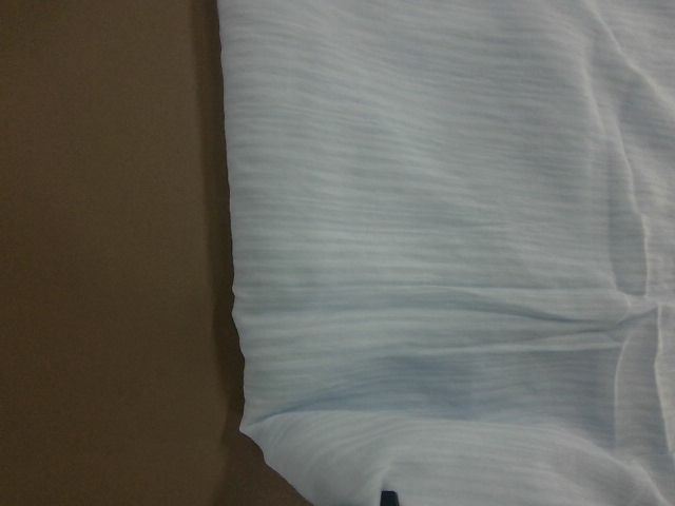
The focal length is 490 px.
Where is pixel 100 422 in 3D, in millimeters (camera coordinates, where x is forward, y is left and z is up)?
(169, 82, -58)

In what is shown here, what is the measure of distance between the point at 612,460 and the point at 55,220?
0.26m

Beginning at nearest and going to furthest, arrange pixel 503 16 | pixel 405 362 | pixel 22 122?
pixel 22 122 → pixel 405 362 → pixel 503 16

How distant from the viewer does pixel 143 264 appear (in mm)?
177

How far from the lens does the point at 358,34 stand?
203mm

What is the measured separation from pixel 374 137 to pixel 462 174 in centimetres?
4.4

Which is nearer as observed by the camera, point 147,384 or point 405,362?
point 147,384

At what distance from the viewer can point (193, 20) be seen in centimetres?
18.8

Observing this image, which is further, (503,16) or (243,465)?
(503,16)

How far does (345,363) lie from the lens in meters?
0.19

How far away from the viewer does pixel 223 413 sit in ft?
0.60

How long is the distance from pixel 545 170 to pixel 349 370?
131mm

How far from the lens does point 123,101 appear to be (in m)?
0.18

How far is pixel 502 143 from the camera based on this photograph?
22.3cm

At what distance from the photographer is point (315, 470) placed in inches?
6.32

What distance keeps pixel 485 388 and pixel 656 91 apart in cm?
18.3

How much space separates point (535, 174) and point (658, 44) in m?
0.11

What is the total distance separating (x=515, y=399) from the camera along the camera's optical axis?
21.7 centimetres

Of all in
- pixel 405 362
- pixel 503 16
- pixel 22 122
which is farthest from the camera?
pixel 503 16

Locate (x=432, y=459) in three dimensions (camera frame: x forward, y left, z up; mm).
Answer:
(179, -35, -74)

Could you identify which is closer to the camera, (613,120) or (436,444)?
(436,444)

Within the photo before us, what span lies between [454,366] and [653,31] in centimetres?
21.1

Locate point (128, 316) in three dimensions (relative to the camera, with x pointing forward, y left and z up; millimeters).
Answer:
(174, 75, -22)
